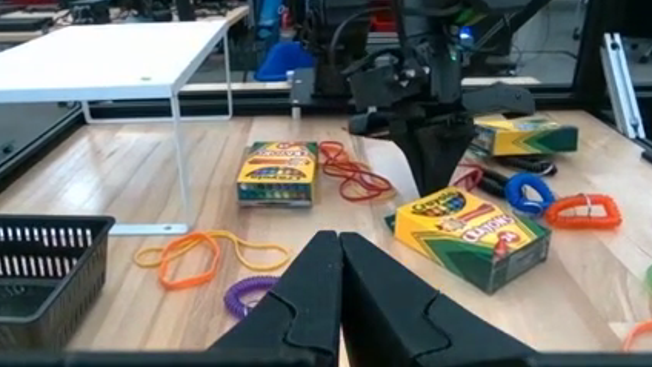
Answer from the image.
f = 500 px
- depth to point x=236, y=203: 49 centimetres
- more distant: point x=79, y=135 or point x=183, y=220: point x=79, y=135
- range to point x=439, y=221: 40 centimetres
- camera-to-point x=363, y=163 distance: 57 centimetres
